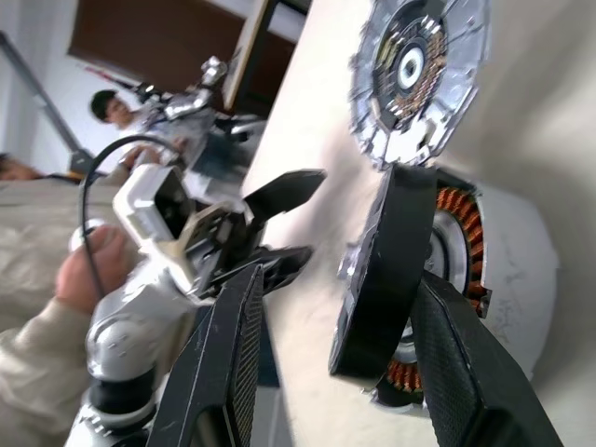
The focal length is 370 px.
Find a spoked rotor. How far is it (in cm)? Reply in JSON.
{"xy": [386, 271], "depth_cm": 8.4}
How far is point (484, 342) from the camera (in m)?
0.068
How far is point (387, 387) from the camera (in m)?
0.106
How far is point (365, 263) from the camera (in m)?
0.088
